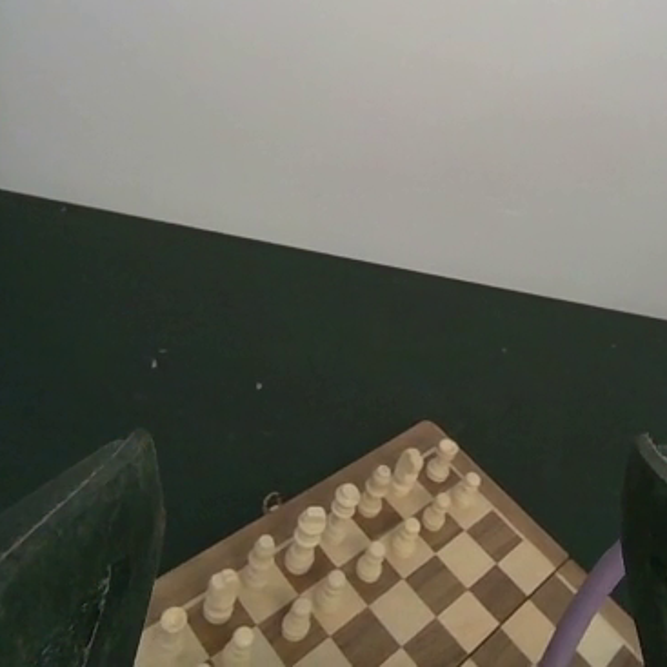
need to line up on the board at (x=486, y=586), how much each way
Roughly is fine. Write numbers in words. Answer: Right six centimetres and down thirty-three centimetres
Is the board at (x=486, y=586) beyond where the jaws end up after a 60 centimetres advance along their pointing direction? True or false? Answer: False
